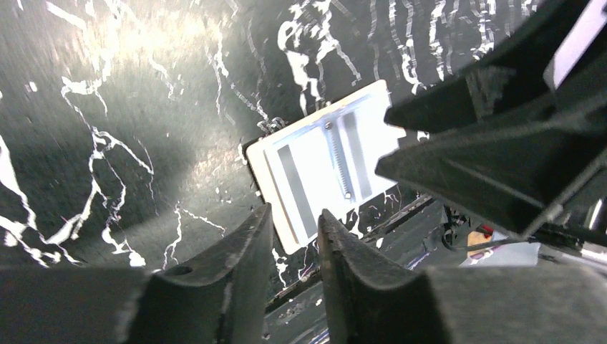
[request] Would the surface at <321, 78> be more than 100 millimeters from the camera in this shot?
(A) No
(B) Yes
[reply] B
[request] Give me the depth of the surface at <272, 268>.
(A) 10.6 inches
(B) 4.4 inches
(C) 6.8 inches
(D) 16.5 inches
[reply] A
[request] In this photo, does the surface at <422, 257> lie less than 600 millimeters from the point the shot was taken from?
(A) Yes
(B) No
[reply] A
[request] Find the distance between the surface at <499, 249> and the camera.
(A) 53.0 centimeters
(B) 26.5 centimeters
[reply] A
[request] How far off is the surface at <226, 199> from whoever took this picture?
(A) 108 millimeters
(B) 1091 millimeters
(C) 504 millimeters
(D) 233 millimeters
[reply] D
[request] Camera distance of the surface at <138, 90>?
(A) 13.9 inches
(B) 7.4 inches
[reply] B
